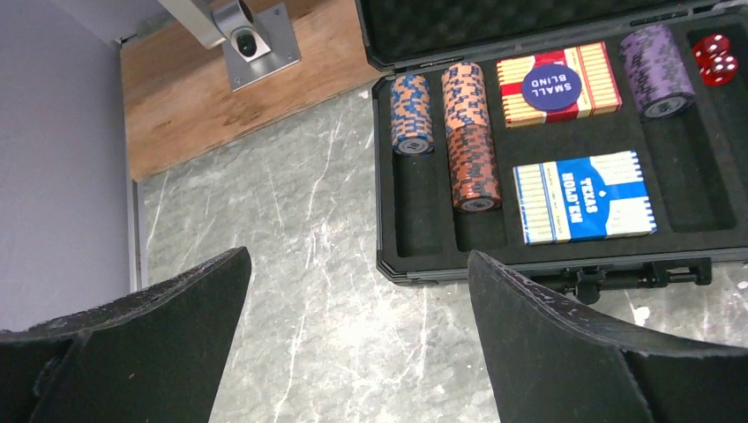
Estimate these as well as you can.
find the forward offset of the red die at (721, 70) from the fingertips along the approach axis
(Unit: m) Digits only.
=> 0.207
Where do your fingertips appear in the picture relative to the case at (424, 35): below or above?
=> below
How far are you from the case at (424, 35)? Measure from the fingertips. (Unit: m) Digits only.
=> 0.311
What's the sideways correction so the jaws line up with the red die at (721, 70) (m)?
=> right 0.288
